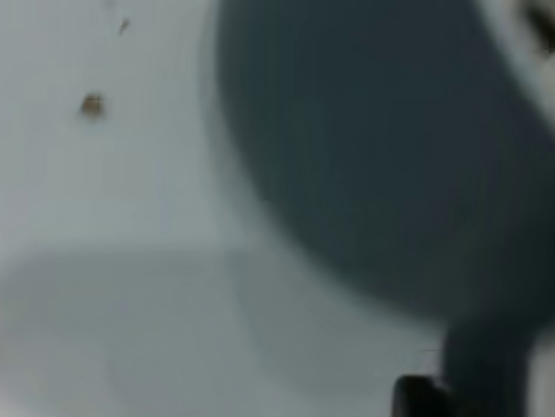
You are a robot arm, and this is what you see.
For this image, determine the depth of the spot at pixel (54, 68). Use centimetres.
16.7
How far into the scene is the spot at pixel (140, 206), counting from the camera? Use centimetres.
16.9
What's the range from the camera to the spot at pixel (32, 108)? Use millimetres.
166
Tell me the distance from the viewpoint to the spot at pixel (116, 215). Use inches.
6.6
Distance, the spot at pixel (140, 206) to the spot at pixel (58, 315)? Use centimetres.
2.4
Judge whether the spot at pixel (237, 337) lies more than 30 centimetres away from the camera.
No
